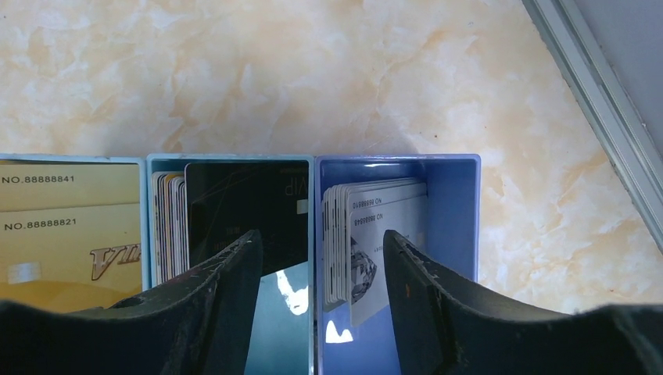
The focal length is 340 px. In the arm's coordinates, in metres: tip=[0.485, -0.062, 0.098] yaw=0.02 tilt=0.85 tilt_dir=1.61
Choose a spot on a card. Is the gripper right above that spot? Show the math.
Card: pixel (42, 187)
Going straight down, the gripper lands at: (322, 235)
Gap right in the picture: about -0.130 m
Gap up in the picture: about 0.021 m
Picture right, in the arm's axes = (cos(yaw), sin(yaw)) = (cos(0.02), sin(0.02)) = (1.000, 0.020)
Picture up, in the arm's axes = (-sin(yaw), cos(yaw)) = (-0.020, 1.000)
Move = gap right * picture right + gap up * picture up = -0.130 * (1.000, 0.020) + 0.021 * (-0.020, 1.000) = (-0.130, 0.018) m
Target = tip + move = (0.485, -0.062) + (-0.130, 0.018) = (0.355, -0.044) m
Distance to move = sqrt((-0.130)^2 + 0.018^2) = 0.131 m
Lined up (within 0.02 m)? 0.131 >= 0.02, so no
